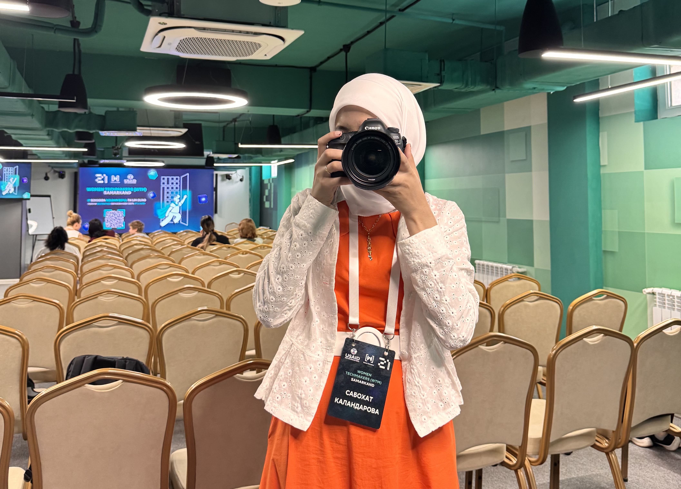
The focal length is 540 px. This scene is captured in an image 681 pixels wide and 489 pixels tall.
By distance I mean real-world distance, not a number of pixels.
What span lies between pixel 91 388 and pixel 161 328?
1.27m

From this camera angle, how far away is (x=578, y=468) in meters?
3.26

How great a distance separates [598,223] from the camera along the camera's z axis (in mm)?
6465

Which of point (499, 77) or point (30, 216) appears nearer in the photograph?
point (499, 77)

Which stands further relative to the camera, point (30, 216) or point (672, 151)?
point (30, 216)

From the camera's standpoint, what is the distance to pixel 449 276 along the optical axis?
1080 millimetres

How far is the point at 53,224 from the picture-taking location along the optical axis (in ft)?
62.4

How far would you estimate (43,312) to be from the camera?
12.3 ft

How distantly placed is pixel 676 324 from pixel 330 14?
5.16m

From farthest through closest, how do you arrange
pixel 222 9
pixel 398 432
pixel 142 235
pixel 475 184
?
pixel 142 235 → pixel 475 184 → pixel 222 9 → pixel 398 432

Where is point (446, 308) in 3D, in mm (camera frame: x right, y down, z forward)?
(210, 127, 1069)

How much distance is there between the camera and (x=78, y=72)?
7.52 m

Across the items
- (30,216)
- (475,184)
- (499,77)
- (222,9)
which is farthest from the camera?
(30,216)

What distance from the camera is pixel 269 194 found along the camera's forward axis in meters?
21.3

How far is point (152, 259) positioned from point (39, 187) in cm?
1823

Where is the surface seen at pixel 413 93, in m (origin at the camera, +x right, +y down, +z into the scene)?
(0.94, -1.93, 6.91)

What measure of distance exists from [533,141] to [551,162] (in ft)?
1.89

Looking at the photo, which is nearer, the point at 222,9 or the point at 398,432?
the point at 398,432

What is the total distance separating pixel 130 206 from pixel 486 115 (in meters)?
14.7

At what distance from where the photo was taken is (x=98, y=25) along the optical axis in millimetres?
5363

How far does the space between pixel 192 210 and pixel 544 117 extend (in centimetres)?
1522

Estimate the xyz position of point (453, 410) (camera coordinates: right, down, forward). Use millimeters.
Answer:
(235, 347, 1128)

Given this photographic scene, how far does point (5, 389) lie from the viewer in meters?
2.89
